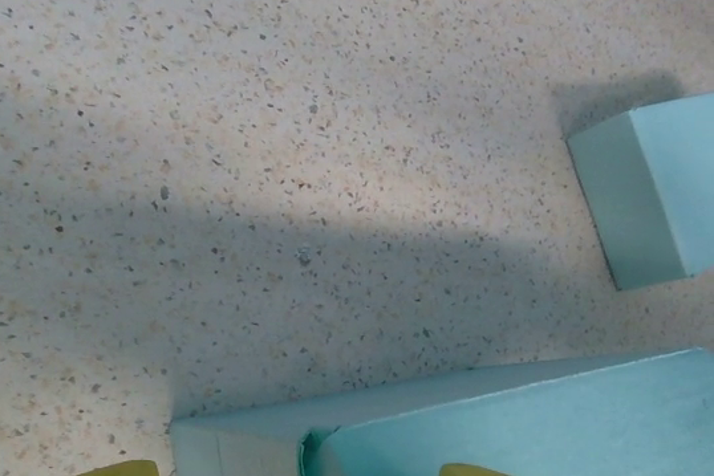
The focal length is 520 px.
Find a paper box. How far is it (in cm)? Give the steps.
Location: (645, 162)
Edges: (639, 109), (674, 279)
Apparent size = sqrt((674 - 639)^2 + (279 - 109)^2) = 174 px
True size ≈ 10.0 cm
Depth = focal length * true size / apparent size = 520 * 10.0 / 174 = 29.9 cm
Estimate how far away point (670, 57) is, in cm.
40.4
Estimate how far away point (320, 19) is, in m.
0.250
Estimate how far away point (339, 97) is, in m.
0.247
